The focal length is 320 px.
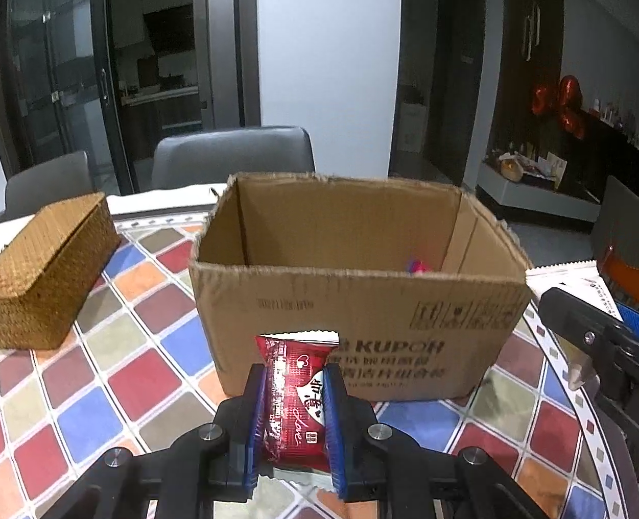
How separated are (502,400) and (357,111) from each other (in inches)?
50.99

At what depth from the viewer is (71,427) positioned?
0.20m

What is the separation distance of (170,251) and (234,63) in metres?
1.14

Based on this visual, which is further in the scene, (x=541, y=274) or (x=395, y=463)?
(x=541, y=274)

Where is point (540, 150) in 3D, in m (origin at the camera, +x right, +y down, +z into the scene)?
(1.885, -0.973, 2.072)

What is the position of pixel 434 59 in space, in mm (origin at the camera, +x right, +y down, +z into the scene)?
(1296, -2224, 2781)

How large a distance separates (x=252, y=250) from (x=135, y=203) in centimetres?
43.0

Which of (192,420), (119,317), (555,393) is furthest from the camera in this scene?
(119,317)

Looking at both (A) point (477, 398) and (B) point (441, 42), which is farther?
(B) point (441, 42)

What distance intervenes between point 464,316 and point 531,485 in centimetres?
19.4

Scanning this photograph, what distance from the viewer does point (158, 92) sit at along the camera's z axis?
2752mm

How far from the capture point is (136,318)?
0.33 meters

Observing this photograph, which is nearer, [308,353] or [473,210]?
[308,353]

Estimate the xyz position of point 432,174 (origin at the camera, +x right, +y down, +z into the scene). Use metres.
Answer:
(1.128, -0.865, 2.922)

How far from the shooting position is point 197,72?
1294 mm

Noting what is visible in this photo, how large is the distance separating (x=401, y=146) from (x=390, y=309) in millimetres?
3576

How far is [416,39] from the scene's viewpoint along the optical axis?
2743 millimetres

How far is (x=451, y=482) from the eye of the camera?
58mm

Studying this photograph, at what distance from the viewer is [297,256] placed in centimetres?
33.5

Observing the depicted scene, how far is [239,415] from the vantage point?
7.8cm

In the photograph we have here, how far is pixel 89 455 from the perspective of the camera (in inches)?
7.23

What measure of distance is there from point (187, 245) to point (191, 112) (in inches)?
120.42

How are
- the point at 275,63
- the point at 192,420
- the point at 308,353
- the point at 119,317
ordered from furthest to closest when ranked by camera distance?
the point at 275,63
the point at 119,317
the point at 192,420
the point at 308,353
